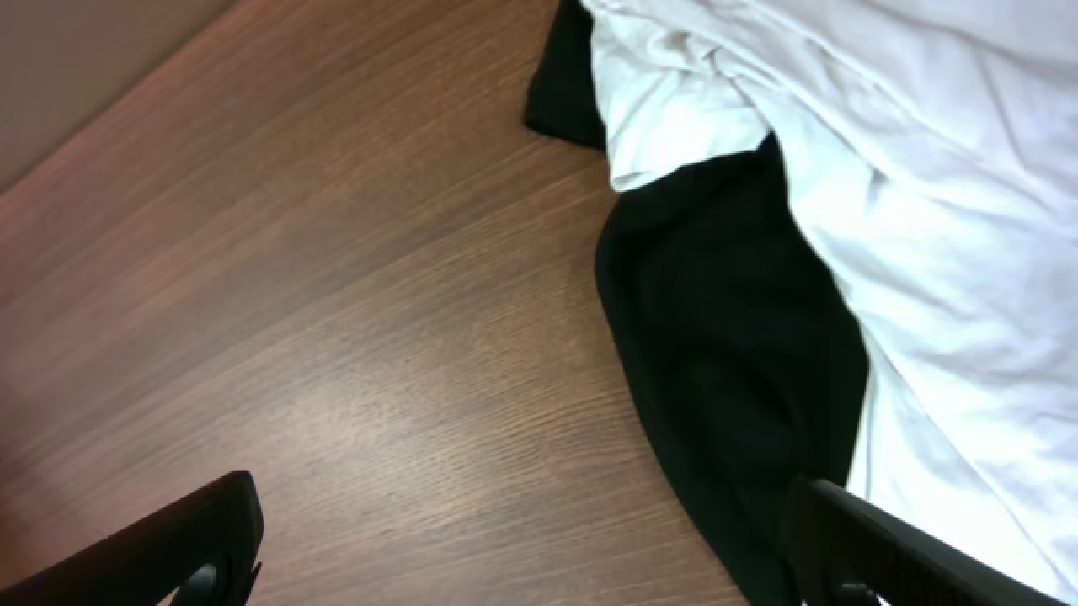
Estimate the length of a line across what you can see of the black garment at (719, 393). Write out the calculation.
Real span ≈ 9.8 cm
Edge pixels: (645, 427), (858, 333)
Apparent span = √((858 − 645)² + (427 − 333)²) = 233 px
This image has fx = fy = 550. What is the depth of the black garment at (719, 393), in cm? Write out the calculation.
Distance from the camera = focal length × real span ÷ apparent span = 550 × 9.8 ÷ 233 = 23.1 cm
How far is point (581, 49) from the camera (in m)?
0.280
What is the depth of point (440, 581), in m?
0.299
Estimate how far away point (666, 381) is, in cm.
24.3
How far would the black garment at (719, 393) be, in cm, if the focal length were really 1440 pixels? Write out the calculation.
Distance from the camera = focal length × real span ÷ apparent span = 1440 × 9.8 ÷ 233 = 60.6 cm
